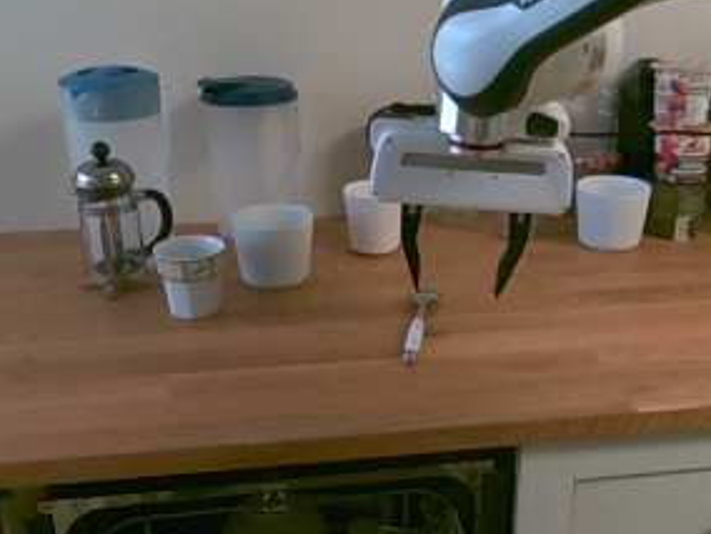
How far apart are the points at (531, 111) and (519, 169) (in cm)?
6.3
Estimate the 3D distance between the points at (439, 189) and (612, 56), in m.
0.217
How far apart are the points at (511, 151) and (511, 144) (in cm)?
0.9
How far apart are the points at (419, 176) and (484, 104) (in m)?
0.190
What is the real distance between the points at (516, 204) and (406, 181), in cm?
11.1
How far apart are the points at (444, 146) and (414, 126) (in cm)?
3.5
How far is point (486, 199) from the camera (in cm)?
98.9
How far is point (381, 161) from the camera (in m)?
0.974
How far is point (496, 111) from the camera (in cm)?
80.4
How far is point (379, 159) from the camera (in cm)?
97.3
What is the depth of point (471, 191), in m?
0.986
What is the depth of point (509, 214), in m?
1.004
